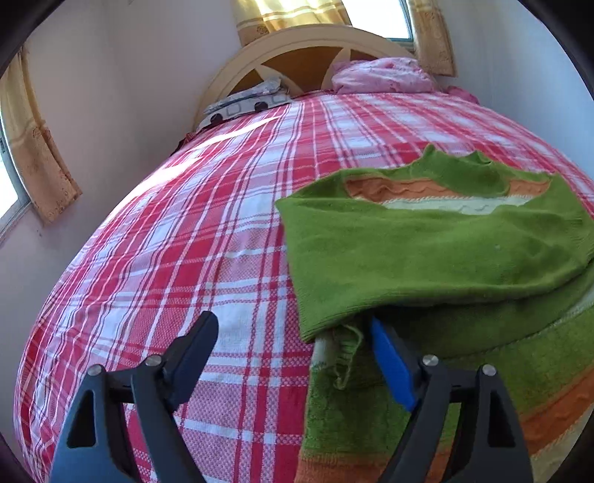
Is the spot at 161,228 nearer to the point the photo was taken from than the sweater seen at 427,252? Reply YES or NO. NO
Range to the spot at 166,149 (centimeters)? 160.3 centimeters
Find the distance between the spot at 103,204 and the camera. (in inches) 42.8 inches
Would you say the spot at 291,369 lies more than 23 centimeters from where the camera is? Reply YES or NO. NO
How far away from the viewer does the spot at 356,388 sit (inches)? 4.0 inches
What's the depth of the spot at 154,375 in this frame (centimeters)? 5.9 centimeters
